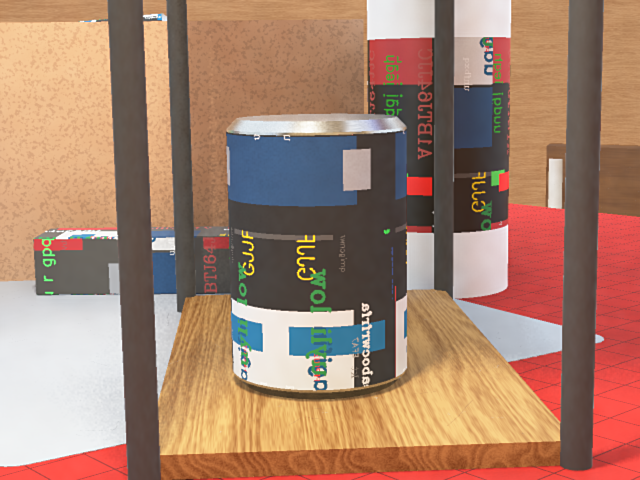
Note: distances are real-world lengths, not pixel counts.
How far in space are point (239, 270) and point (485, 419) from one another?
11.4 centimetres

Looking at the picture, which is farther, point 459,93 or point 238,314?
point 459,93

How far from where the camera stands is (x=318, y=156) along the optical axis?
0.423 meters

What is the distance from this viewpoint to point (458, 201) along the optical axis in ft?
2.171

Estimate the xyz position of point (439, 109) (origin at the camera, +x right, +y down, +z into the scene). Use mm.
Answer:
(68, -74, 635)

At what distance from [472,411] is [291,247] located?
93mm

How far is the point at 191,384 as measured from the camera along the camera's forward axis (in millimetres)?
466

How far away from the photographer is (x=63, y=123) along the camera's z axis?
2.407 ft

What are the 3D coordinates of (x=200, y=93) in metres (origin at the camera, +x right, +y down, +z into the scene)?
(-0.079, -0.097, 0.740)

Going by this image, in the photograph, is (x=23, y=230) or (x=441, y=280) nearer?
(x=441, y=280)

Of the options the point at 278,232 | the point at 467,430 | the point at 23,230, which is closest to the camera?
the point at 467,430

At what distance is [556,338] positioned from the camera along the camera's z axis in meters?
0.571

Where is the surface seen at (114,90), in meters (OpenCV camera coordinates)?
(-0.066, -0.048, 0.358)

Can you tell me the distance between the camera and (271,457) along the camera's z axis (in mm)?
384

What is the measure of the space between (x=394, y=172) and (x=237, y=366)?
0.103m

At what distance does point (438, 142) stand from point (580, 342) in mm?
275

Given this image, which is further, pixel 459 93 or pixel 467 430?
pixel 459 93

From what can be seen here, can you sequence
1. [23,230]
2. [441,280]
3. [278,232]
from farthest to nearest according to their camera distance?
1. [23,230]
2. [441,280]
3. [278,232]

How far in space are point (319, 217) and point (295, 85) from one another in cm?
33.3

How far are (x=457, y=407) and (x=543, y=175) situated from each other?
11.173 feet

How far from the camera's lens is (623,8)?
372.4 centimetres

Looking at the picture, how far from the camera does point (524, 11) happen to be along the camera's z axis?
143.69 inches

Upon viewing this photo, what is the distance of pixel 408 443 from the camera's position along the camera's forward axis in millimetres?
390
